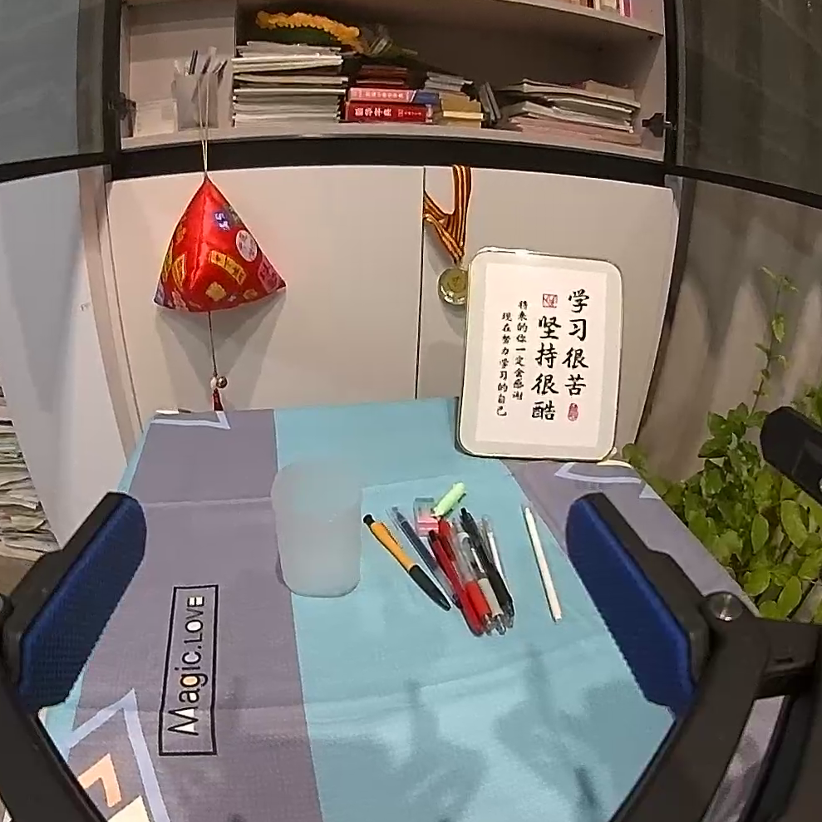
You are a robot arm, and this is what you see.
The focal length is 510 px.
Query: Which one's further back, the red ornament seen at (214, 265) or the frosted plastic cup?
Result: The red ornament.
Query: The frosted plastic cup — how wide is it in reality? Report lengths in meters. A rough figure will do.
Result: 0.07 meters.
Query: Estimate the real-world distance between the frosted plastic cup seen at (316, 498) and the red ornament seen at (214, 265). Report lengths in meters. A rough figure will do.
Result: 0.39 meters.
